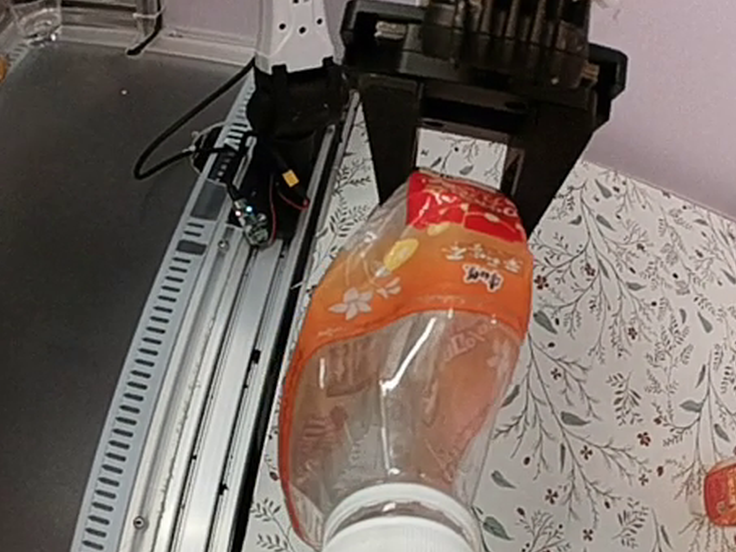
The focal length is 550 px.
From the look of it, the surface at (207, 314) is 49.9 centimeters from the camera.
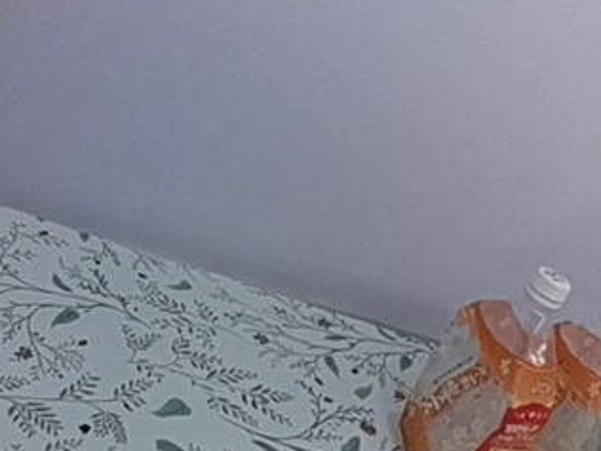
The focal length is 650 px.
From the look of it, the surface at (356, 202) is 65.8 centimeters from the camera.
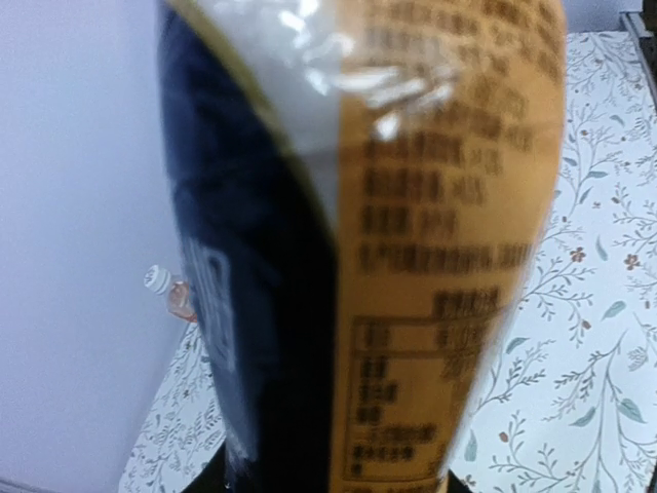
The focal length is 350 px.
From the look of it, the surface at (210, 395) is 48.9 centimeters from the camera.
